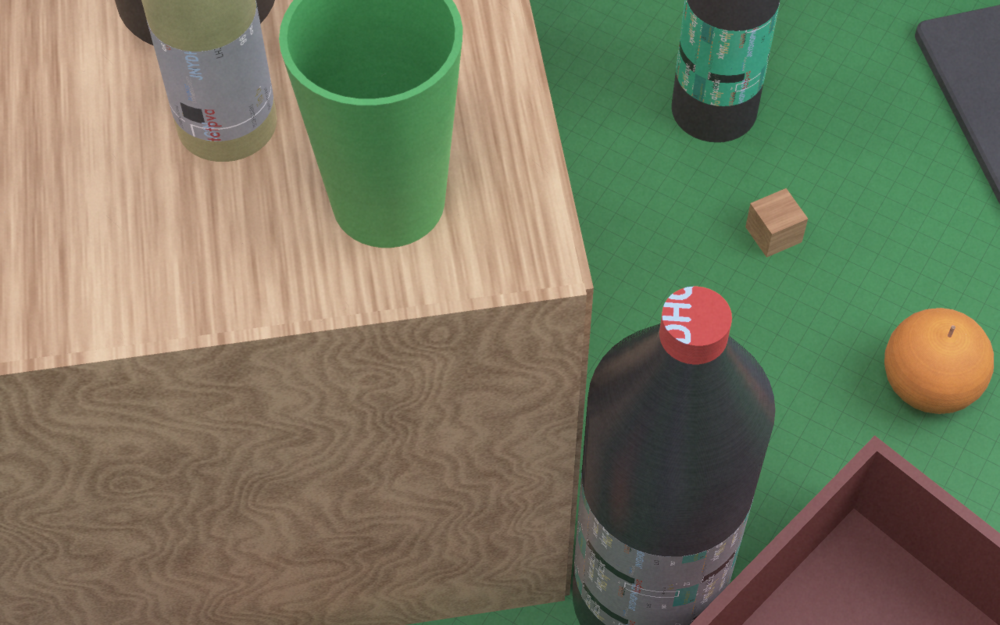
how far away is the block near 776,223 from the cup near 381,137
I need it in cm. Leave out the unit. 50.8
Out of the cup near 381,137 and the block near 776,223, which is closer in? cup
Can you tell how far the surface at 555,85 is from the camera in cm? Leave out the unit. 119.8
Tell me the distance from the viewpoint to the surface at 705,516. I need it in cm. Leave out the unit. 80.6
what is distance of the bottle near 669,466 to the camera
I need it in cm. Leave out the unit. 77.1
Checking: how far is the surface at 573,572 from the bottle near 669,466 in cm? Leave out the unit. 25.0
